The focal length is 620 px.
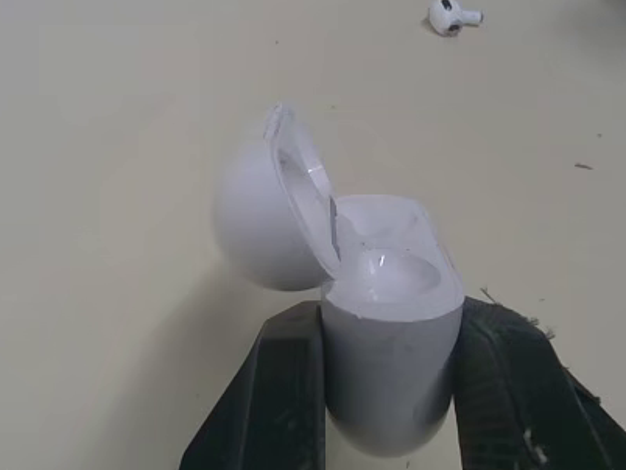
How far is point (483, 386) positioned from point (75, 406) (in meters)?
0.098

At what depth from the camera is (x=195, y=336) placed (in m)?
0.152

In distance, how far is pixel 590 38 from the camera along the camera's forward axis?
1.059ft

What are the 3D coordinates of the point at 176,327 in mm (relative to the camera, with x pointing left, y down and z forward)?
(34, 23, 154)

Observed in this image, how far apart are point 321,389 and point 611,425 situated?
1.27 inches

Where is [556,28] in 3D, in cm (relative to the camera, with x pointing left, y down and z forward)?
(-12.9, -10.9, 32.4)

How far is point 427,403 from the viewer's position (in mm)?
84

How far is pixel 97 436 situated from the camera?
0.131 metres

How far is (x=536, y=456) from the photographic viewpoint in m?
0.060

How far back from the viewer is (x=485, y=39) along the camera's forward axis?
0.302m

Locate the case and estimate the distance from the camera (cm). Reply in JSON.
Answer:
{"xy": [386, 329], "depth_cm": 7.7}

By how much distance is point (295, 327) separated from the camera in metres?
0.080

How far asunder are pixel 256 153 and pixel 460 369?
1.61 inches

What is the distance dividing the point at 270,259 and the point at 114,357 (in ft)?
0.245

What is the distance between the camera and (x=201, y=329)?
154 mm
